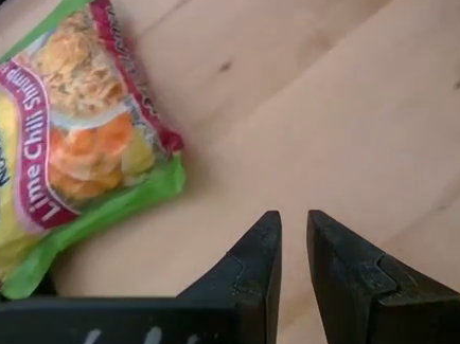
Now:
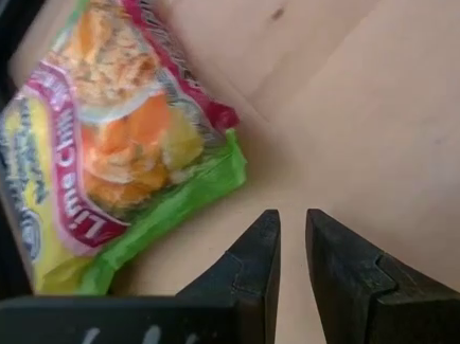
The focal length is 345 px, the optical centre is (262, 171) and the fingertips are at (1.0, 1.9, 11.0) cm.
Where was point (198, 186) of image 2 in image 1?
[145, 190]
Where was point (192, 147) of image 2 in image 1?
[145, 160]
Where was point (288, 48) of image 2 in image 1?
[230, 94]
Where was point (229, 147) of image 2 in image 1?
[174, 164]
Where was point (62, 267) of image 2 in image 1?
[13, 243]
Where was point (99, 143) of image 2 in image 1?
[66, 145]
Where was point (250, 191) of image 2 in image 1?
[184, 199]
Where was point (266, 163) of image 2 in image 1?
[199, 180]
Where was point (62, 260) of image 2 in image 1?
[15, 237]
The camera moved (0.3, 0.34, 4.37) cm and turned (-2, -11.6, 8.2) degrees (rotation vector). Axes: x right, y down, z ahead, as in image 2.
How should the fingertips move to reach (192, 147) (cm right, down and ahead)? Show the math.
In image 1: (145, 160)
Lens distortion: small
With the camera's turn undone = (145, 160) rotated by (2, 11.6, -8.2) degrees = (217, 160)
Parallax in x = 217 − 192 = 25 px
Pixels from centre = 217 − 262 = -45 px
Depth = (focal length × move right − pixels from centre × move ahead) / parallax = (345 × 0.3 − (-45) × 4.37) / 25 = (103.5 − (-196.65)) / 25 = 300.15 / 25 = 12.0 cm
Right of the camera = (x − centre x) × depth / focal length = (192 − 262) × 12.0 / 345 = -2.4 cm
Down from the camera = (y − centre y) × depth / focal length = (147 − 171) × 12.0 / 345 = -0.8 cm
From the fingertips = (right, down, depth) − fingertips = (-2.4, -0.8, 12.0) − (1.0, 1.9, 11.0) = (-3.4, -2.7, 1.0) cm
Is that point where the fingertips would close? no
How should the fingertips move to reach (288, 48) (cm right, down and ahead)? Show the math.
In image 1: (230, 94)
Lens distortion: small
With the camera's turn undone = (230, 94) rotated by (2, 11.6, -8.2) degrees = (288, 82)
Parallax in y = 82 − 48 = 34 px
Pixels from centre = 82 − 171 = -89 px
Depth = (focal length × move down − pixels from centre × move ahead) / parallax = (345 × 0.34 − (-89) × 4.37) / 34 = (117.3 − (-388.93)) / 34 = 506.23 / 34 = 14.9 cm
Right of the camera = (x − centre x) × depth / focal length = (288 − 262) × 14.9 / 345 = 1.1 cm
Down from the camera = (y − centre y) × depth / focal length = (48 − 171) × 14.9 / 345 = -5.3 cm
From the fingertips = (right, down, depth) − fingertips = (1.1, -5.3, 14.9) − (1.0, 1.9, 11.0) = (0.1, -7.2, 3.9) cm
Is that point where the fingertips would close? no
